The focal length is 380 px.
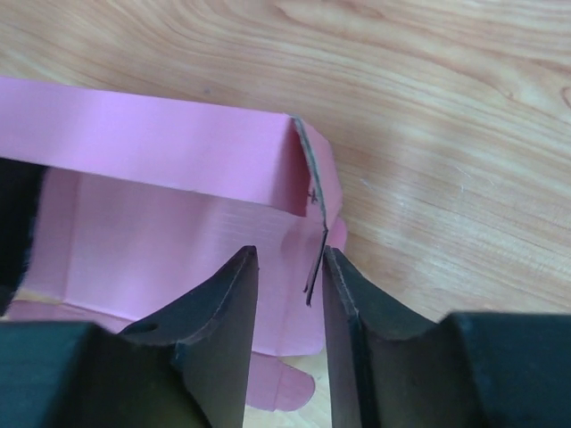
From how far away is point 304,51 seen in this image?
16.7cm

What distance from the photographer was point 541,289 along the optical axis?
0.165 m

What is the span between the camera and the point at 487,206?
0.537 feet

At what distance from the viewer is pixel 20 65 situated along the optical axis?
0.193m

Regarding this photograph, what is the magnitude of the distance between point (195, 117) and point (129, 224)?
110 mm

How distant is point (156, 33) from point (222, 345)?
157 mm

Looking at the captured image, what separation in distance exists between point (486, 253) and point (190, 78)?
0.156m

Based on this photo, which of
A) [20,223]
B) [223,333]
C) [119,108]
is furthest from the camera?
[20,223]

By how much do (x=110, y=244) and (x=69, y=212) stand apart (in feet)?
0.087

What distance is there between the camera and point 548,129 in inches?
6.09

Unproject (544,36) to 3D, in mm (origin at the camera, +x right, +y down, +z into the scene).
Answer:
(103, -71, 150)

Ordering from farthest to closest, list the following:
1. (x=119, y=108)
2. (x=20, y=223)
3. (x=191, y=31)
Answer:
(x=191, y=31), (x=20, y=223), (x=119, y=108)

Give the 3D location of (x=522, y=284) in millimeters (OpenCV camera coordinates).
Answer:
(104, 31, 166)

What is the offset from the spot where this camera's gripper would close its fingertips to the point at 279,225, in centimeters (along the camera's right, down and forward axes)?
(0.2, -1.2, 3.0)

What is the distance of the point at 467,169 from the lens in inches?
6.41

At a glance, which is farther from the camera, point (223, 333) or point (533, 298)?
point (533, 298)

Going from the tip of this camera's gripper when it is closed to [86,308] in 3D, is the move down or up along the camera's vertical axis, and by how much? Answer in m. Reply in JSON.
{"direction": "down", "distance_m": 0.031}

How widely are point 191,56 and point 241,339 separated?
13.3 centimetres

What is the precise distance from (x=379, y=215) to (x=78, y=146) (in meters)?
0.122

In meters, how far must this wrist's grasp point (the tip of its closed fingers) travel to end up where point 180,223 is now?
0.061

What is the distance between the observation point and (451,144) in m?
0.162

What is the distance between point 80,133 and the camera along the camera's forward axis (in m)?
0.104

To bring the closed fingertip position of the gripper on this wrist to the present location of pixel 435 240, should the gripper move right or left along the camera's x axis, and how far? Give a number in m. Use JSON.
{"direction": "right", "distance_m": 0.072}

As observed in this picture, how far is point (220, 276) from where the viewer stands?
0.109 meters

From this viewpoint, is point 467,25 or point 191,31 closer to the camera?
point 467,25

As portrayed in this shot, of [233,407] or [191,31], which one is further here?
[191,31]

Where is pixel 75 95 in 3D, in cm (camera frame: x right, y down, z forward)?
(-5.8, -3.3, 10.5)
